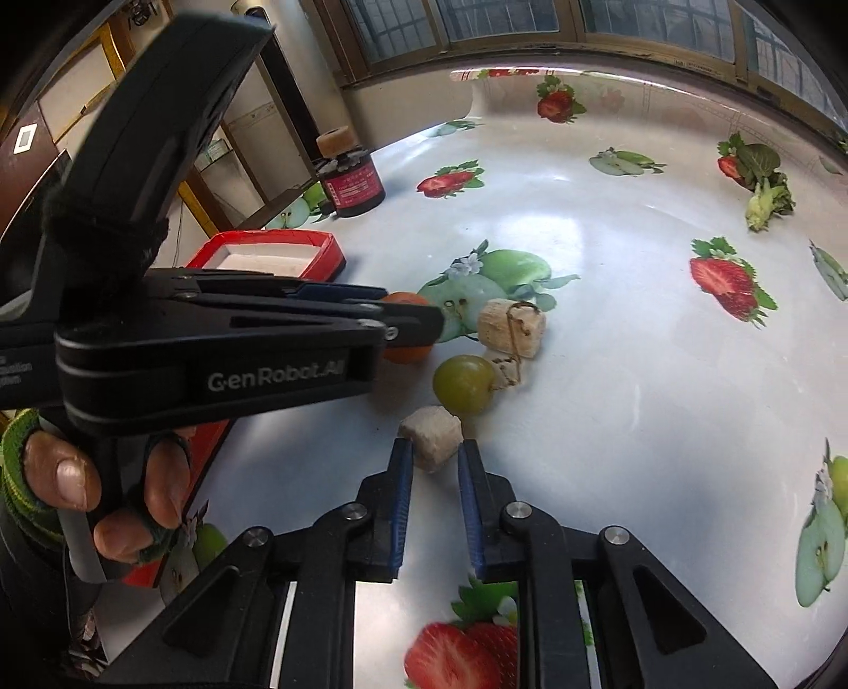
With an aperture of 5 cm, is the gripper too narrow for the grape at (463,383)? No
Using the wrist camera's axes, express the position of the grape at (463,383) relative to the beige chunk at (430,444) as left/right, up/down and forward/back distances. (Unit: centimetres) Use signs: + is right and down and forward. 1.3, -2.1, 1.6
